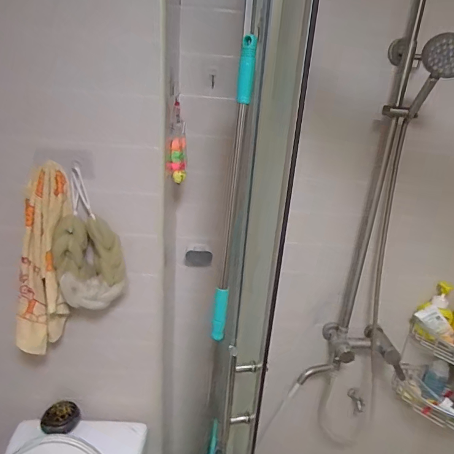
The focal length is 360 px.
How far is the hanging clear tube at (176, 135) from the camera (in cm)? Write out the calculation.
Endpoints: (176, 97), (176, 183)
Actual size ≈ 20.0 cm
Size in pixels = 183 − 97 = 86 px
Depth = focal length × actual size / size in pixels = 360 × 20.0 / 86 = 83.7 cm
